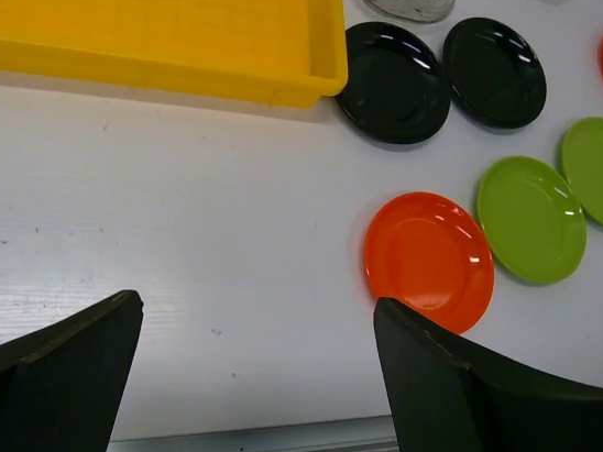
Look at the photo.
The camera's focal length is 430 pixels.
<question>Please find the distance between the black plate at x=396, y=96 and the gripper's fingertips. [centimeters] Round it.</question>
<answer>41 cm</answer>
